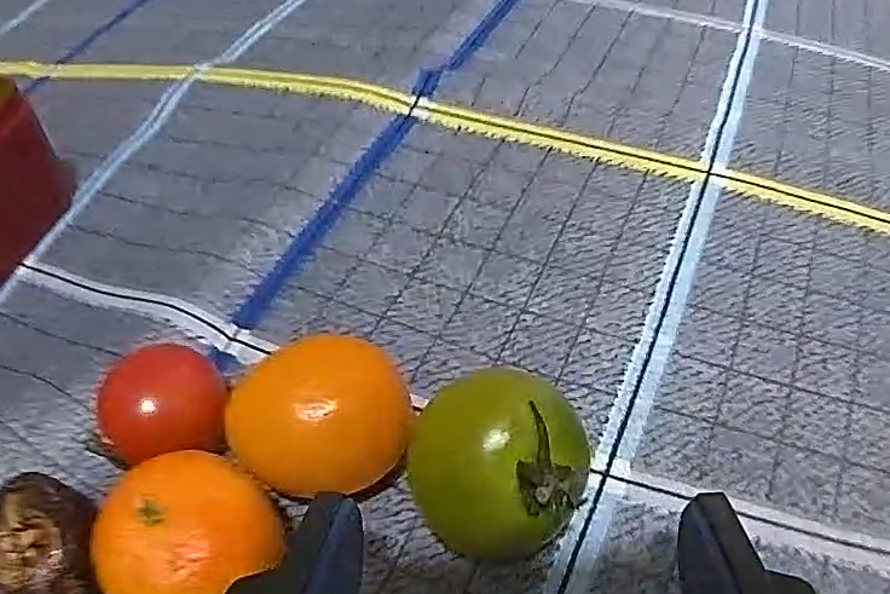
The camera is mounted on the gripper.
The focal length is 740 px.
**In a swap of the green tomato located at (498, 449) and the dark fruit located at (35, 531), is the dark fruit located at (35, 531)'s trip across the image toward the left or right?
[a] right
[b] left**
[a]

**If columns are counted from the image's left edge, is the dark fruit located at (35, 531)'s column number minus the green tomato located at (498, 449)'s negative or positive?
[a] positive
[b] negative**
[b]

